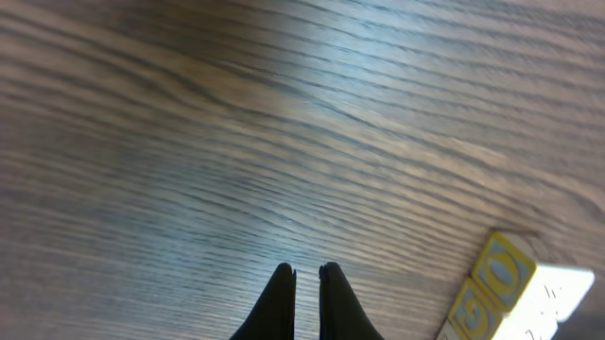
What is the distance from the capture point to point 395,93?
124 millimetres

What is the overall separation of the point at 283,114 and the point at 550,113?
0.119 m

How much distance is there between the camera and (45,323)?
0.487ft

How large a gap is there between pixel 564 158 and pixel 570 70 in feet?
0.136

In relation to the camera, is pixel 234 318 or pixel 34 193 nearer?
pixel 34 193

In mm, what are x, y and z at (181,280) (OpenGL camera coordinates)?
(-59, -53, -147)

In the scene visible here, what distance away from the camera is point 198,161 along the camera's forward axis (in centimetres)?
12.6

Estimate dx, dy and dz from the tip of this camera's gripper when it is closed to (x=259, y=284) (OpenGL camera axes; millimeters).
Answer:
(-21, -23, -58)

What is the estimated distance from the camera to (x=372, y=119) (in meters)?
0.128

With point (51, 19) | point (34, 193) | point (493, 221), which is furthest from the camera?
point (493, 221)

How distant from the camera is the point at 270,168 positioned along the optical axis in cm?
13.1

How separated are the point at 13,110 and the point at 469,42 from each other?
17.4cm

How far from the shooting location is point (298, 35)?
11.3cm

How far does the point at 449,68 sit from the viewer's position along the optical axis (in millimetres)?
123

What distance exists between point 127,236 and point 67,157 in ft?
0.134

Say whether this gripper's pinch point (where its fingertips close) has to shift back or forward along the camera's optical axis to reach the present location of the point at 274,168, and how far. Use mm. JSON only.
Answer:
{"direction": "forward", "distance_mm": 36}

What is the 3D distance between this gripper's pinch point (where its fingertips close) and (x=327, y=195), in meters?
0.050

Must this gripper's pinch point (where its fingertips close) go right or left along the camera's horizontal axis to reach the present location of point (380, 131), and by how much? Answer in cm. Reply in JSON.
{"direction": "right", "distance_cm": 3.3}

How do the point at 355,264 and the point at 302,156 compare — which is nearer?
the point at 302,156

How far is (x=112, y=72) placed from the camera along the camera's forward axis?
0.363 ft

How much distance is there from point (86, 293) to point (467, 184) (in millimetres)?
188

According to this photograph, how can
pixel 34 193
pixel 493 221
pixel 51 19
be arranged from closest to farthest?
pixel 51 19, pixel 34 193, pixel 493 221

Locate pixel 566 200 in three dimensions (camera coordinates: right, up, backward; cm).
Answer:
(13.3, -1.5, -15.4)

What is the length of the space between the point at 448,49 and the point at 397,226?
0.265 ft

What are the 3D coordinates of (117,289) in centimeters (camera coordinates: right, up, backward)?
(-8.9, -5.7, -14.5)

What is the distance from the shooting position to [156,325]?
0.156 meters
